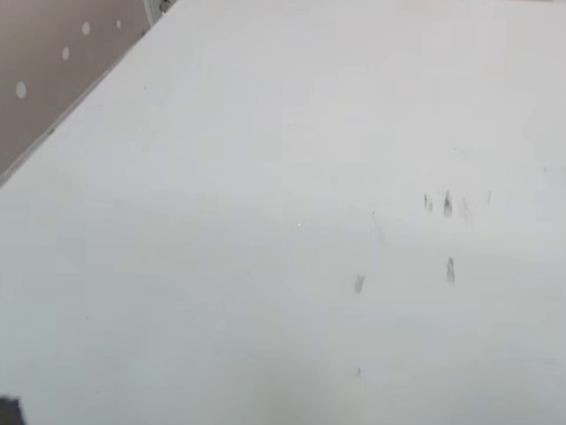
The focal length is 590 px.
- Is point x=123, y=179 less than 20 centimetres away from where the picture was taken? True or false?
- false
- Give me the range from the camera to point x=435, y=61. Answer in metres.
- The depth is 0.372 metres.
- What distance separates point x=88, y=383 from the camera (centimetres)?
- It's about 24.7 centimetres away.
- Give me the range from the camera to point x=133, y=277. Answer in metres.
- The depth is 0.281 metres.
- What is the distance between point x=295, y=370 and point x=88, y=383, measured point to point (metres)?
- It comes to 0.080 metres.
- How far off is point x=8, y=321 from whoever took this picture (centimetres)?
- That's 27.1 centimetres.
